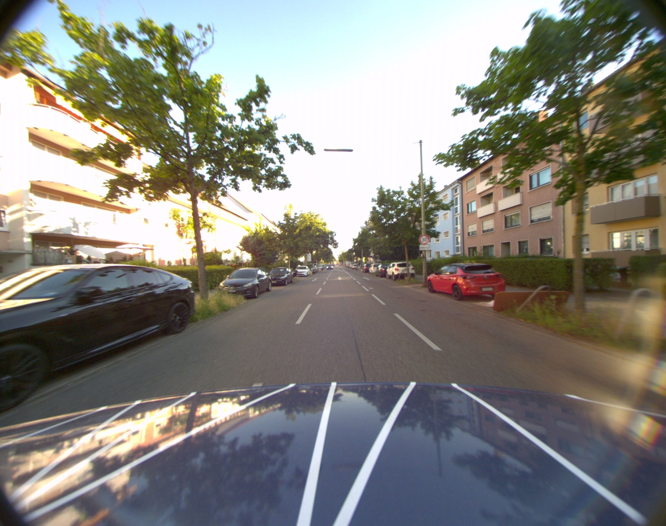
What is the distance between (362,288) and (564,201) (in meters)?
10.5

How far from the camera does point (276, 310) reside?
28.4 ft

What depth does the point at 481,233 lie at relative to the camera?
26677 mm

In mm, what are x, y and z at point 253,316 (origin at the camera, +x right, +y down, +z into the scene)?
(-2694, 1701, 7810)

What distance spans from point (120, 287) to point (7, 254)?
13.5 m

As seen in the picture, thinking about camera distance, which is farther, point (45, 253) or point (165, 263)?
point (165, 263)

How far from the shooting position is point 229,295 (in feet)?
35.2

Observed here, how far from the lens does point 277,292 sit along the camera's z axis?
14.8m

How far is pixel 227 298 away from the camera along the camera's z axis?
10.2 m

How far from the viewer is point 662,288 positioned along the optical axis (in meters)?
6.58

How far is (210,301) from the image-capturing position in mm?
8190

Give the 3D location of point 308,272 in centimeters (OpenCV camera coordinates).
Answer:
(-355, 94, 3266)

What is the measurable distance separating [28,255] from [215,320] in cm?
1294

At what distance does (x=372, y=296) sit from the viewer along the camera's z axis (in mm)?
11340

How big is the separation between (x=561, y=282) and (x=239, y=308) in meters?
13.0

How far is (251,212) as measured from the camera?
4529 cm

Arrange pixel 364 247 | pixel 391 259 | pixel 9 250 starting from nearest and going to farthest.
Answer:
pixel 9 250 < pixel 364 247 < pixel 391 259

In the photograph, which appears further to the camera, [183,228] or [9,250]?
[183,228]

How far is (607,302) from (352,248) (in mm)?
54003

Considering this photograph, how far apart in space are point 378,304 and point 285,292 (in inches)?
290

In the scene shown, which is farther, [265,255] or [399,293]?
[265,255]

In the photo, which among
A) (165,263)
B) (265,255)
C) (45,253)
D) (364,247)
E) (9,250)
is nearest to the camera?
(9,250)

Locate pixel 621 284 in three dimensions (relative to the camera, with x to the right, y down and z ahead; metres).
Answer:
(12.39, 0.81, 10.08)
